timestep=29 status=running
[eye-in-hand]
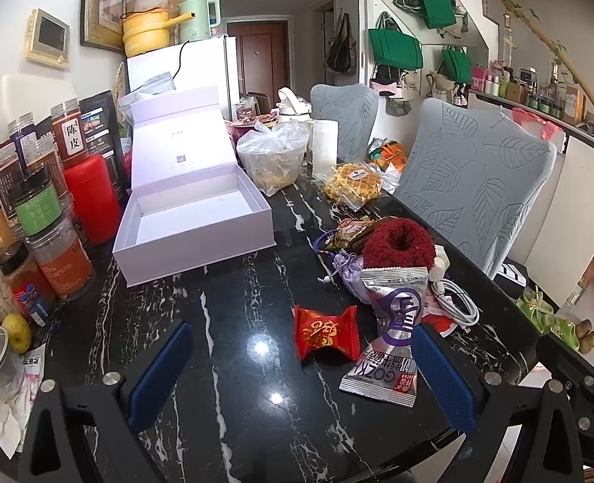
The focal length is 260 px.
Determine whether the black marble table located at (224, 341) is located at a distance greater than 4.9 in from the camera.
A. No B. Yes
B.
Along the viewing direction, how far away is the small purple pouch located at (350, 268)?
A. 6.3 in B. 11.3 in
B.
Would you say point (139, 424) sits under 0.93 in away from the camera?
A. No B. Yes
A.
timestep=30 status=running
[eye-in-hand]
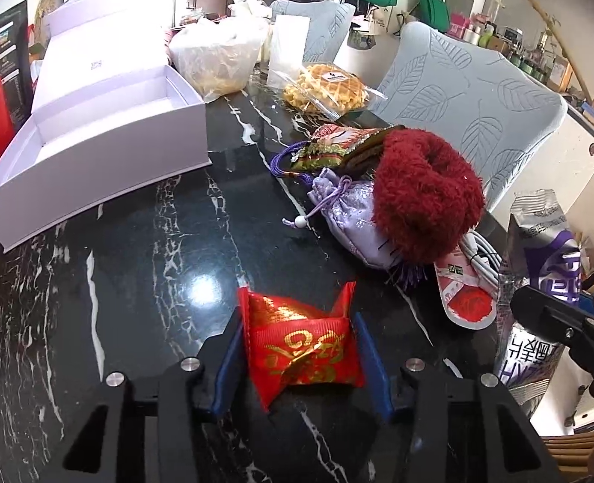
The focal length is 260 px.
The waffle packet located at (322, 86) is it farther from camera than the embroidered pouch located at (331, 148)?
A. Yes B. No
A.
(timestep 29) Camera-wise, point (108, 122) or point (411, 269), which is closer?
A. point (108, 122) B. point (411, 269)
B.
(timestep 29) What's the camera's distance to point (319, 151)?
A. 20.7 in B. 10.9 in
A.
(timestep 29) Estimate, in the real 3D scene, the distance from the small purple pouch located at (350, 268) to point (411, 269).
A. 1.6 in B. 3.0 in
B.
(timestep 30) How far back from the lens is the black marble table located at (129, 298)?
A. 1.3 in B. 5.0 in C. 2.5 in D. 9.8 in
B.
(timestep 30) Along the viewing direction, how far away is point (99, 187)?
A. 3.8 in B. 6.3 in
B.
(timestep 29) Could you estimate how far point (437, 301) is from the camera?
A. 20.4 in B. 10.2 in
B.
